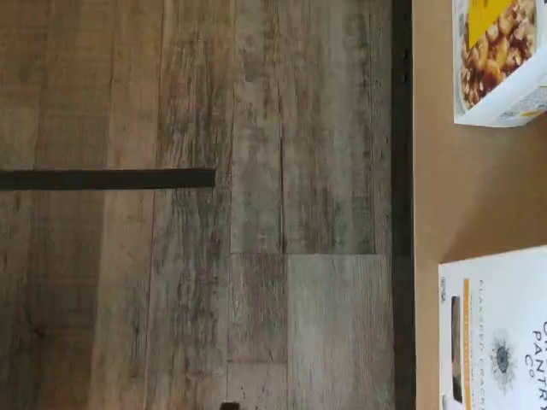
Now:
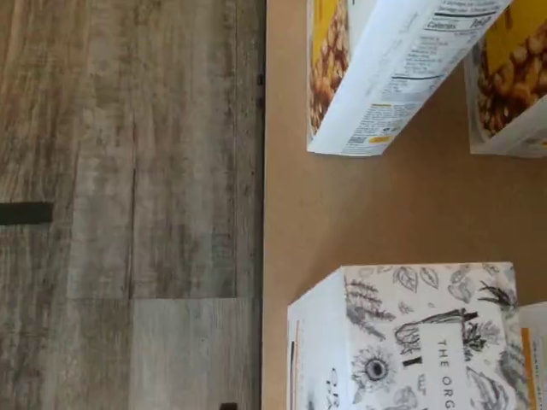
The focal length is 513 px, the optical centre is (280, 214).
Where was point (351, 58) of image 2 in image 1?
[538, 50]
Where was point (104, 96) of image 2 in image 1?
[252, 70]
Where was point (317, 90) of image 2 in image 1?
[478, 70]
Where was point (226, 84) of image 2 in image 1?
[361, 56]
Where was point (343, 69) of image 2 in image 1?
[522, 57]
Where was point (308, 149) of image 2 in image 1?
[456, 121]
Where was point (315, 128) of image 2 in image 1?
[470, 103]
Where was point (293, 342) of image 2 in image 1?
[456, 296]
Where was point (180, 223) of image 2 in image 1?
[323, 187]
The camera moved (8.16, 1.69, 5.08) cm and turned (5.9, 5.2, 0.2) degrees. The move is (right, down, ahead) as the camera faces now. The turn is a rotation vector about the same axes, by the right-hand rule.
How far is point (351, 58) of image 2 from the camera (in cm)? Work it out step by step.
Match in image 1: (538, 50)
Lens distortion: small
Corrected for the turn = (538, 50) rotated by (-5.9, -5.2, -0.2) degrees = (476, 111)
Shift in x = 476 - 351 = 125 px
Pixels from centre = 476 - 280 = 196 px
Depth = (focal length * move right - pixels from centre * move ahead) / shift = (513 * 8.16 - 196 * 5.08) / 125 = (4186.08 - 995.68) / 125 = 3190.4 / 125 = 25.5 cm
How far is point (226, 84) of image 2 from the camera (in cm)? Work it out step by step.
Match in image 1: (361, 56)
Lens distortion: small
Corrected for the turn = (361, 56) rotated by (-5.9, -5.2, -0.2) degrees = (312, 113)
Shift in x = 312 - 226 = 86 px
Pixels from centre = 312 - 280 = 32 px
Depth = (focal length * move right - pixels from centre * move ahead) / shift = (513 * 8.16 - 32 * 5.08) / 86 = (4186.08 - 162.56) / 86 = 4023.52 / 86 = 46.8 cm
